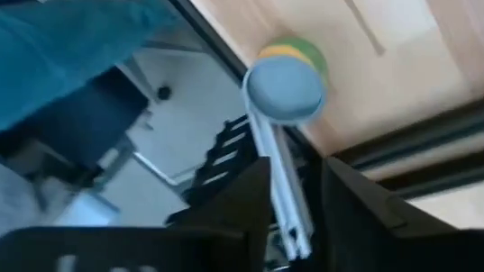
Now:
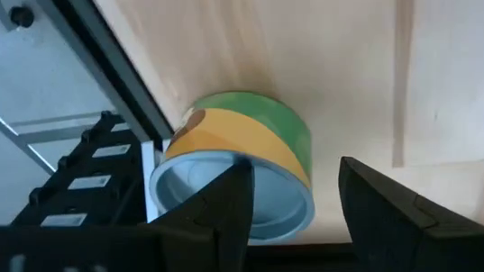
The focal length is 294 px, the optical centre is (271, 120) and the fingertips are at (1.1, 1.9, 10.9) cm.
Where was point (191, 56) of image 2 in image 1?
[249, 30]
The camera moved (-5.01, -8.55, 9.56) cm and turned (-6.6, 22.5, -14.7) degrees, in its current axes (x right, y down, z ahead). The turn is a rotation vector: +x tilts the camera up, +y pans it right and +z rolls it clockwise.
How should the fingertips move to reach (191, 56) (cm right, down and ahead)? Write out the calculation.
Same point in image 1: (249, 30)
Lens distortion: small
Without the rotation = (249, 30) rotated by (6.6, -22.5, 14.7) degrees = (154, -39)
Parallax in y = -39 - 56 = -95 px
Pixels from centre = -39 - 120 = -159 px
Depth = (focal length · move down - pixels from centre · move ahead) / parallax = (294 · (-8.55) - (-159) · 9.56) / (-95) = (-2513.7 - (-1520.04)) / (-95) = -993.66 / (-95) = 10.5 cm
Right of the camera = (x - centre x) · depth / focal length = (191 - 271) · 10.5 / 294 = -2.9 cm
Down from the camera = (y - centre y) · depth / focal length = (56 - 120) · 10.5 / 294 = -2.3 cm
From the fingertips = (right, down, depth) - fingertips = (-2.9, -2.3, 10.5) - (1.1, 1.9, 10.9) = (-4.0, -4.2, -0.4) cm
Between the fingers? no
